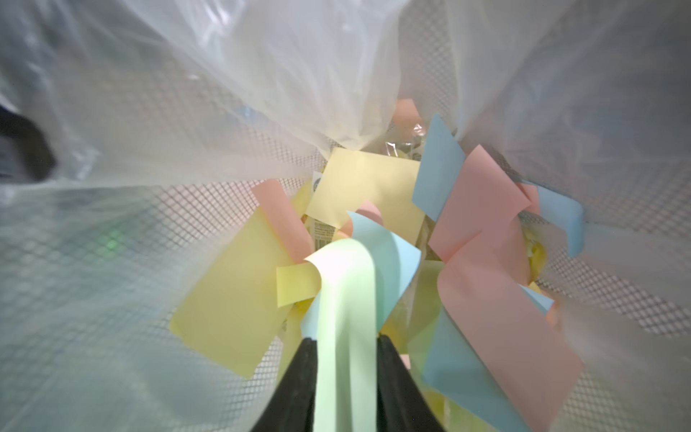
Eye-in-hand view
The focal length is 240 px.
To reach the pink note at 289,228, how far do I go left or right, up or down, forward or back?
A. left by 4 cm / up by 1 cm / forward by 7 cm
B. right by 4 cm / up by 1 cm / forward by 7 cm
A.
Find the depth of the sticky note at 445,156.
A. 20 cm
B. 42 cm
C. 14 cm
D. 29 cm
C.
I'm aiming for the sticky note at 445,156: left or right from here?
A. left
B. right
B.
Would the jaws have to travel up or down in the wrist-cam image to be aimed directly at the sticky note at 445,156?
A. up
B. down
A.
